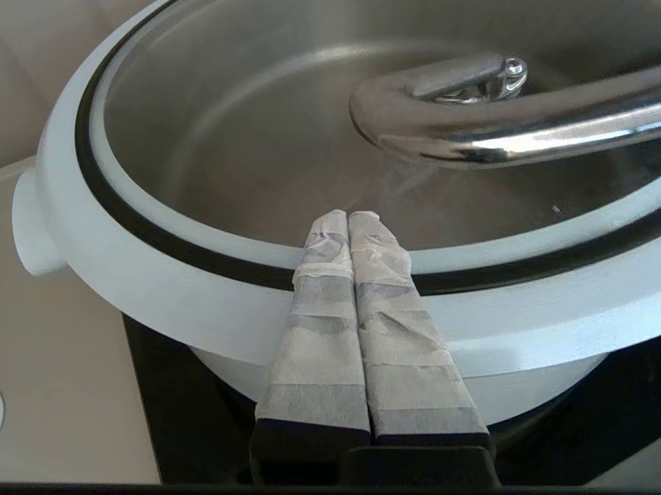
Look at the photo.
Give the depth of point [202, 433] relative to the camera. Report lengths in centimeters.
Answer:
Maybe 24.4 centimeters.
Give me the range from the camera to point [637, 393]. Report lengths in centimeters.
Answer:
Estimated at 23.7 centimeters.
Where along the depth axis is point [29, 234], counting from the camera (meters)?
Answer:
It's roughly 0.211 meters from the lens.
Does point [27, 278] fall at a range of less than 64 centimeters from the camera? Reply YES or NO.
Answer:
YES
